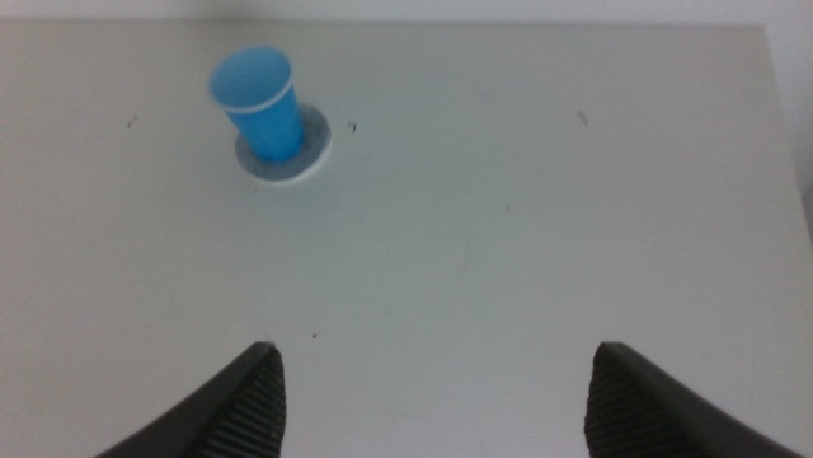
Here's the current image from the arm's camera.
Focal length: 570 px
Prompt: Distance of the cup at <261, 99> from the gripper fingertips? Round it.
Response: Around 38 cm, I'd say.

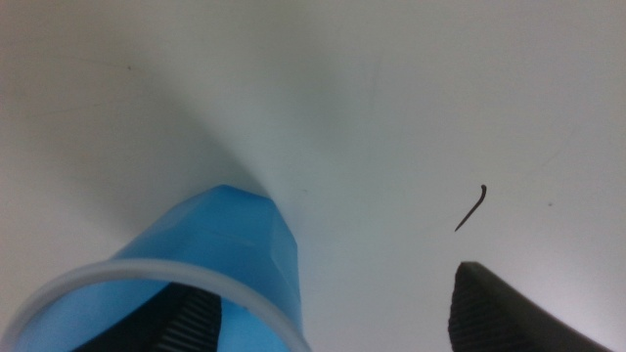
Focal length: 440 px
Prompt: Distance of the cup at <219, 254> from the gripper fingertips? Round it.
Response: Around 4 cm, I'd say.

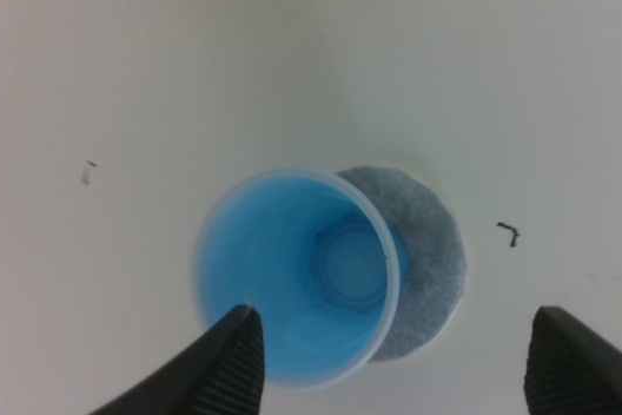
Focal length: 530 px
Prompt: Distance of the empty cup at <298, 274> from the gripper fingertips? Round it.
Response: Around 14 cm, I'd say.

